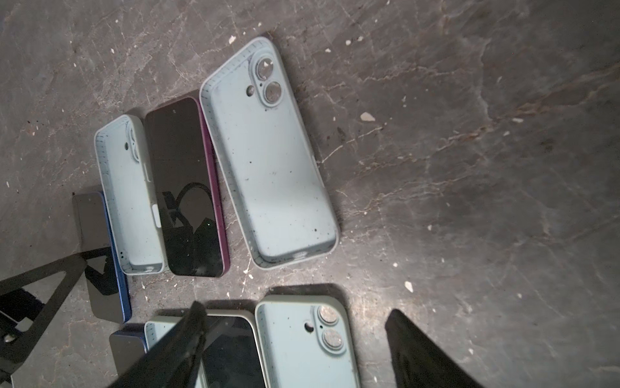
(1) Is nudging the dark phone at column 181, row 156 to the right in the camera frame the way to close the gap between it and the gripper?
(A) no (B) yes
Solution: B
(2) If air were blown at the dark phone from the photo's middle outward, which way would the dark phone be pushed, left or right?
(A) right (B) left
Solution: B
